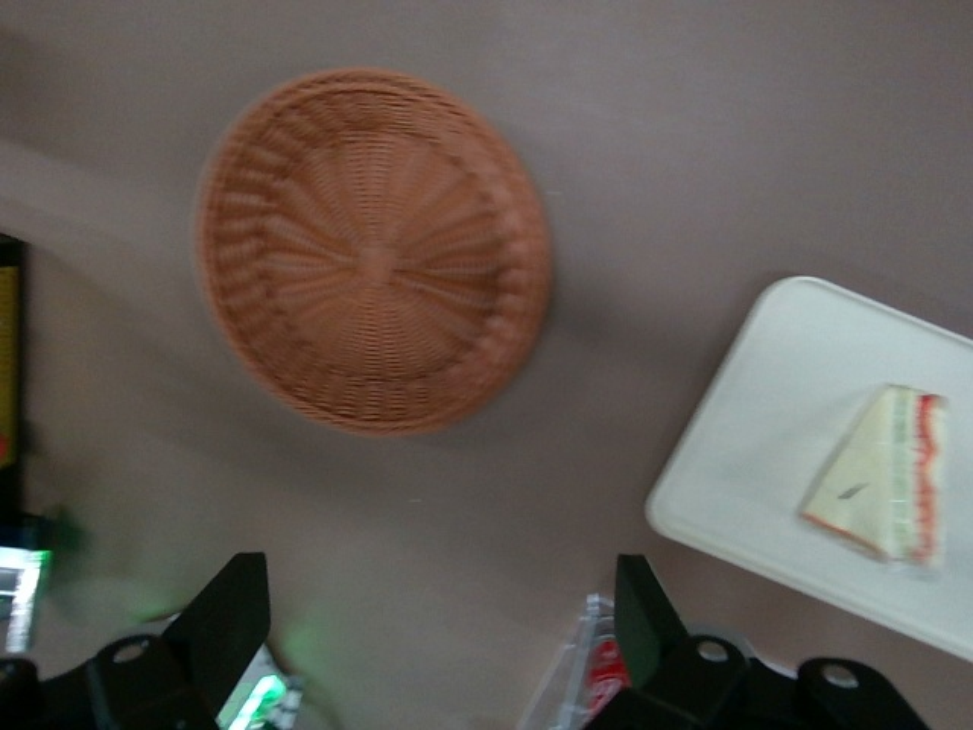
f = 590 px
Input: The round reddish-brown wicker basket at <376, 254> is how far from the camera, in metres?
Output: 0.513
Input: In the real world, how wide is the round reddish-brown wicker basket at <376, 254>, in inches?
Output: 11.4
